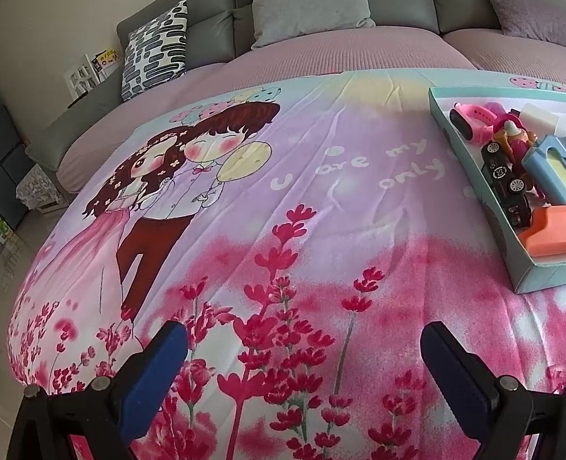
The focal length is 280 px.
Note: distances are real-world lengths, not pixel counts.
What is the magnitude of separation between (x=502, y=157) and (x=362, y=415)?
186 millimetres

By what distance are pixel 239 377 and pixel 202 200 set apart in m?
0.18

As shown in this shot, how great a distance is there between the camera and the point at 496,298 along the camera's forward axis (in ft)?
0.40

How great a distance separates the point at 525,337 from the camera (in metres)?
0.10

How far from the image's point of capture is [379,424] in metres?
0.10

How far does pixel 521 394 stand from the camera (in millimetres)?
48

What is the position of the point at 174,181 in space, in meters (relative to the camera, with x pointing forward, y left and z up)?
(0.323, 0.133, 0.060)

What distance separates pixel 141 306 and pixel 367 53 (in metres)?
0.58

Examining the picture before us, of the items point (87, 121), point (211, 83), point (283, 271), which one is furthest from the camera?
point (87, 121)

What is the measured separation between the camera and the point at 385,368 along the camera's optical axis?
0.12m

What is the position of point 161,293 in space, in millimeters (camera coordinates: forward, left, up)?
(203, 96, -48)

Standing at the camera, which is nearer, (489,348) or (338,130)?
(489,348)

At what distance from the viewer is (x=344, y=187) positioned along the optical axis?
0.729 feet

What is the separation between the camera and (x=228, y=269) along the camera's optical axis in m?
0.20

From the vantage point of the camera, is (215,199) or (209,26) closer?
(215,199)

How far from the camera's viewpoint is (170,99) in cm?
76.9

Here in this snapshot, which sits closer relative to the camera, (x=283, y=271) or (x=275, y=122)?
(x=283, y=271)

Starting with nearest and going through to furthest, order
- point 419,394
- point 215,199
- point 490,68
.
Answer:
point 419,394 < point 215,199 < point 490,68

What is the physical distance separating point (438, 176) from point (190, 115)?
1.389ft

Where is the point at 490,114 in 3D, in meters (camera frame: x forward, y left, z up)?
(0.210, -0.207, 0.121)

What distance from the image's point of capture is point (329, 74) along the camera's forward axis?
42.6 centimetres

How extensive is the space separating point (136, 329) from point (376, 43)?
68.4 cm

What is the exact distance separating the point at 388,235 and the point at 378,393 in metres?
0.10
